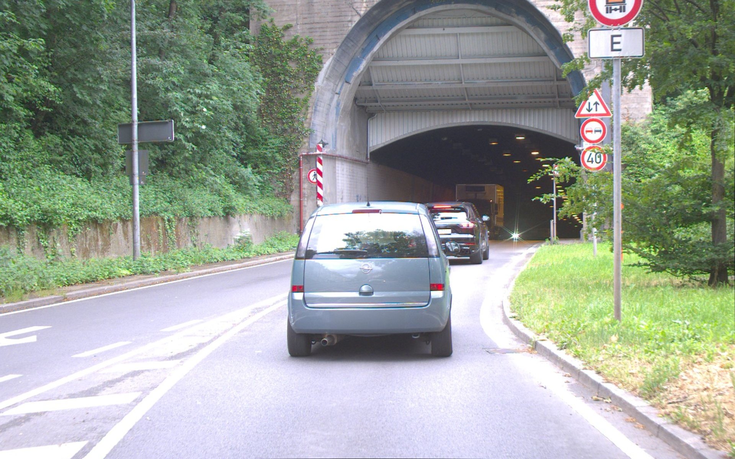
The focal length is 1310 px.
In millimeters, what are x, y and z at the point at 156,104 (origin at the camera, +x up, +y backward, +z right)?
(3389, -37213, -5915)

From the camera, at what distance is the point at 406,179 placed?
68326 mm

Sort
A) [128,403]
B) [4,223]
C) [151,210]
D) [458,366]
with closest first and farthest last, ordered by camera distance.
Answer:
[128,403] → [458,366] → [4,223] → [151,210]

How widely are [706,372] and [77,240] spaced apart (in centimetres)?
1958

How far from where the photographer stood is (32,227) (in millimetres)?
25715

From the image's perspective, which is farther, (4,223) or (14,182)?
(14,182)

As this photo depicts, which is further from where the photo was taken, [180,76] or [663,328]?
[180,76]

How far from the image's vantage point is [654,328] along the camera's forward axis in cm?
1329

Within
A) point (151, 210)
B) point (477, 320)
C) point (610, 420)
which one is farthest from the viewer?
point (151, 210)

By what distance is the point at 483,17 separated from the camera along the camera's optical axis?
5392 centimetres

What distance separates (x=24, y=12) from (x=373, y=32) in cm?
2572

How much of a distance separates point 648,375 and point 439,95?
4746 cm

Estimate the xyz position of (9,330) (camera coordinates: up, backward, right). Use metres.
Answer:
(-1.36, -17.01, -4.61)

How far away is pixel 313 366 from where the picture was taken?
42.2ft

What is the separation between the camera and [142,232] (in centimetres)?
3232

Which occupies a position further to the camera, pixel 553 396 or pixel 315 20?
pixel 315 20

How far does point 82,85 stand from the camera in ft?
108

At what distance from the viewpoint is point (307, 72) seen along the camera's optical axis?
5167 centimetres

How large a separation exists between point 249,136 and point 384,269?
36.9 metres

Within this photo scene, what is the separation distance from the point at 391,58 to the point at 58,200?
1184 inches

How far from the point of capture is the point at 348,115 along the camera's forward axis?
53.9m

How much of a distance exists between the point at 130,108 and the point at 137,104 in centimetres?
108

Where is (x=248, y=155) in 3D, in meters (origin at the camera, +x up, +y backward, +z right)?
(2.77, -52.76, -4.68)
